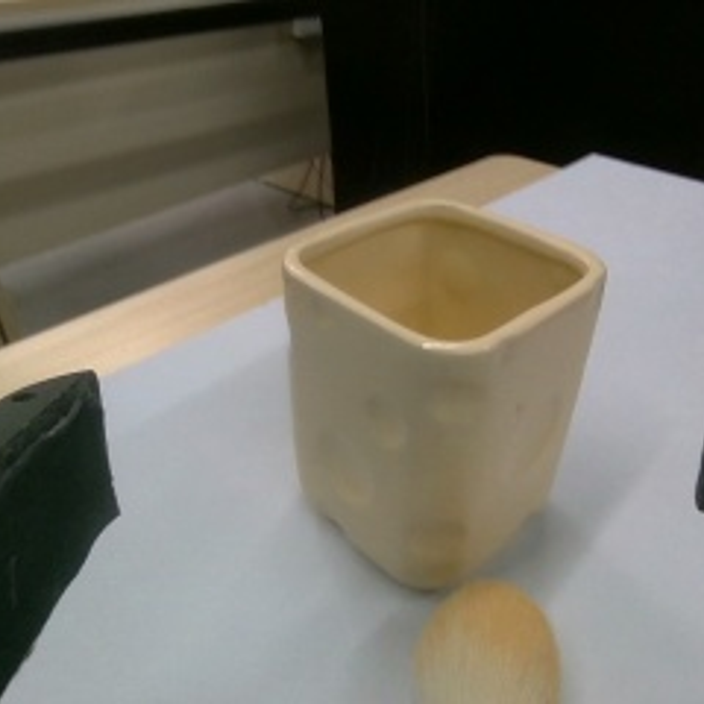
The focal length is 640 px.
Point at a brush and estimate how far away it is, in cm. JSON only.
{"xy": [485, 658], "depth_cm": 17.0}
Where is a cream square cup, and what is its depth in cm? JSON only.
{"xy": [441, 300], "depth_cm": 25.4}
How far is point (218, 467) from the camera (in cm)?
27.6
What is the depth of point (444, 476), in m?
0.18
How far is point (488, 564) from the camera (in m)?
0.23
